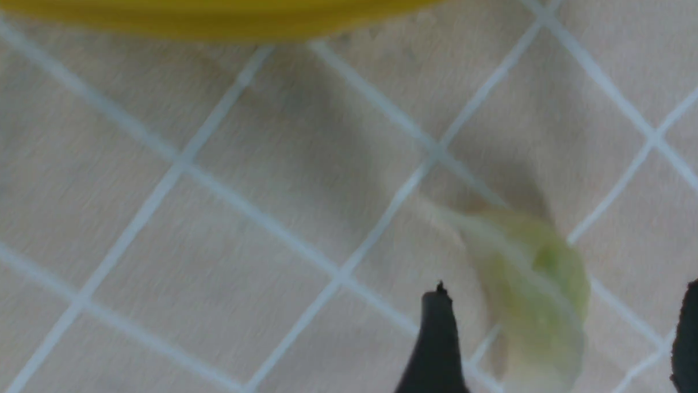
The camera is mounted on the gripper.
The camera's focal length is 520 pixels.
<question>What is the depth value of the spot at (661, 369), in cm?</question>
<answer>17.2 cm</answer>
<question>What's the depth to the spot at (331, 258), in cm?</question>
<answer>14.4 cm</answer>
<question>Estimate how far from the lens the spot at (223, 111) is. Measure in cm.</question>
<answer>13.1 cm</answer>
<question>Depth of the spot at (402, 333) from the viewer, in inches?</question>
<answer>6.0 in</answer>
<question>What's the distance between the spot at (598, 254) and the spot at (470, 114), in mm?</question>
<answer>61 mm</answer>
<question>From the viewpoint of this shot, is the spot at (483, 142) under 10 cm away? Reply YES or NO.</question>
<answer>NO</answer>
